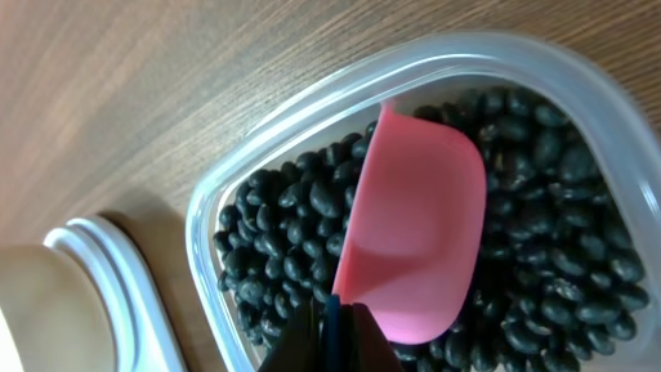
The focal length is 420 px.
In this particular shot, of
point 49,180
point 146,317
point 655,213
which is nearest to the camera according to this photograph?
point 655,213

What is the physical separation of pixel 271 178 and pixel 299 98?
1.39 inches

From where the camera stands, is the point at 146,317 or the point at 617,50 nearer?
the point at 617,50

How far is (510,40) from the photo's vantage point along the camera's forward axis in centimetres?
8.8

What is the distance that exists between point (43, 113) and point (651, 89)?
0.479 meters

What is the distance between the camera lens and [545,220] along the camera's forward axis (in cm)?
11.7

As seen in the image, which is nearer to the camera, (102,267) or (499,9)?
(499,9)

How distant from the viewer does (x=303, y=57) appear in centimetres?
20.9

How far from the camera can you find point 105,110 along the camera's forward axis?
0.337 m

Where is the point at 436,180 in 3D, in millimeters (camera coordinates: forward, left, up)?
(117, -30, 2)

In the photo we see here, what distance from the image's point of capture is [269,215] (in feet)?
0.491

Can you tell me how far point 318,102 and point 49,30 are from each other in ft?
1.202

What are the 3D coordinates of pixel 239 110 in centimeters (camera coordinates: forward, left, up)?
(24.5, 5.4, 4.5)

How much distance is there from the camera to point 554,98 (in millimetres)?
84

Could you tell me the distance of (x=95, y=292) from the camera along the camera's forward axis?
12.55 inches

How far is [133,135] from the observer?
0.320 m

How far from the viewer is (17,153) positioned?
47.6 centimetres

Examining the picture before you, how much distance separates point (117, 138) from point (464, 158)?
0.989 ft

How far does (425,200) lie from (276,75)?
0.135 m

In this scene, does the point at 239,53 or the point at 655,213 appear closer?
the point at 655,213

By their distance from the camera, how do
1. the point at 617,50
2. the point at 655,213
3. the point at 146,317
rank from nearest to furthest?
1. the point at 655,213
2. the point at 617,50
3. the point at 146,317

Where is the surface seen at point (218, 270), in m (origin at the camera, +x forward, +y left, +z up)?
(0.173, 0.046, -0.035)

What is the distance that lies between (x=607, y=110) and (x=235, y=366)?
158 millimetres
